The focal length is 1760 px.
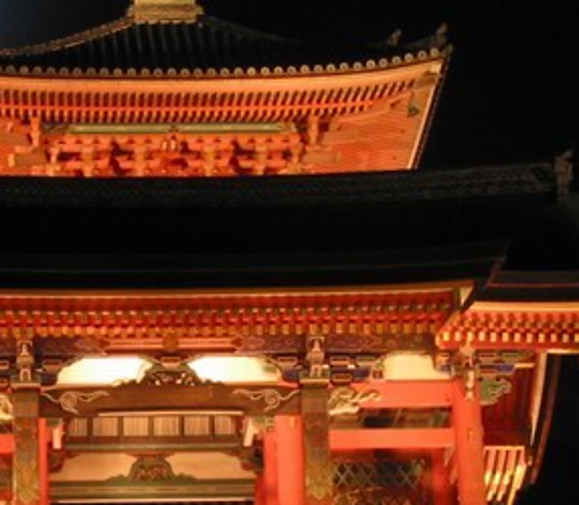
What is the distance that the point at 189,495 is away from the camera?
3077cm

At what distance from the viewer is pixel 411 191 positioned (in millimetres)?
27493

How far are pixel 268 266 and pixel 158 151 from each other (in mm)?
9698

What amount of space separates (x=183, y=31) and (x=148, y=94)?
3.76 m

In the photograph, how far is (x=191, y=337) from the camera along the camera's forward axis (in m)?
25.0

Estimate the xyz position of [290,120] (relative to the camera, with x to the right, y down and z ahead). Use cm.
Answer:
(1, -243, 3295)

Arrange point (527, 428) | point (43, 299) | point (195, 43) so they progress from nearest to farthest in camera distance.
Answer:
point (43, 299), point (527, 428), point (195, 43)

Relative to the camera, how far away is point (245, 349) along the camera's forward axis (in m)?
24.8

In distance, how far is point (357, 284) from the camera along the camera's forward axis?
23645mm

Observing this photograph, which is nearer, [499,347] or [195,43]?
[499,347]

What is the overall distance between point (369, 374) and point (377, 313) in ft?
3.42

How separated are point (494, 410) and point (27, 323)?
850 cm

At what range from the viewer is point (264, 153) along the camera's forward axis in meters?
33.3

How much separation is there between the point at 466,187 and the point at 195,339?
5371 millimetres

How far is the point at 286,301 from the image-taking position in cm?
2411

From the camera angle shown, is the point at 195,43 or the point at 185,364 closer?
the point at 185,364

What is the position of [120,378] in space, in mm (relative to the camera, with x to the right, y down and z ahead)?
(-2454, 1820, 25480)

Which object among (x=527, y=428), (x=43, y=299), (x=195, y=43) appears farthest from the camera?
(x=195, y=43)

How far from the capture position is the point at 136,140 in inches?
1289

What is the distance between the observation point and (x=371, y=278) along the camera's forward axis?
2359 centimetres

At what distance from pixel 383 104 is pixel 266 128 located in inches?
87.3

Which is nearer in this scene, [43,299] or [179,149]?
[43,299]

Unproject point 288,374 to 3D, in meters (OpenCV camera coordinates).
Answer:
(-0.01, 1.69, 24.60)
